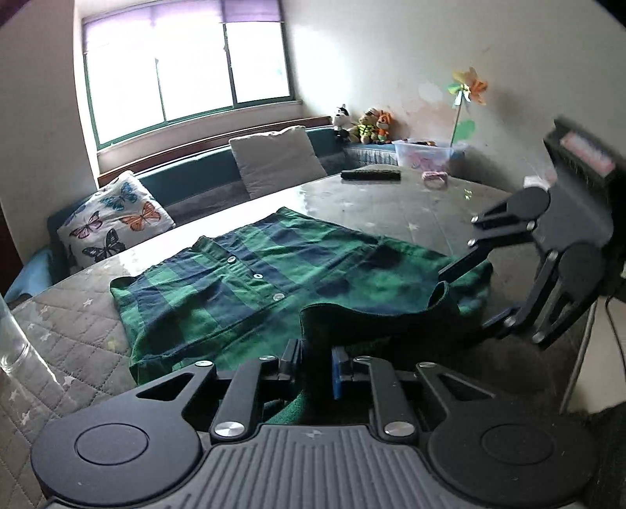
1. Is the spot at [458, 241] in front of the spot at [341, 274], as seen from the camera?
No
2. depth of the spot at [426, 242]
The spot at [426, 242] sits about 40.5 cm away.
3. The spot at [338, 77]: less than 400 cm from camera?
Yes
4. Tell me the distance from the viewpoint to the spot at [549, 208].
It's 18.8 cm away.
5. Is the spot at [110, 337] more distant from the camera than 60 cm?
No
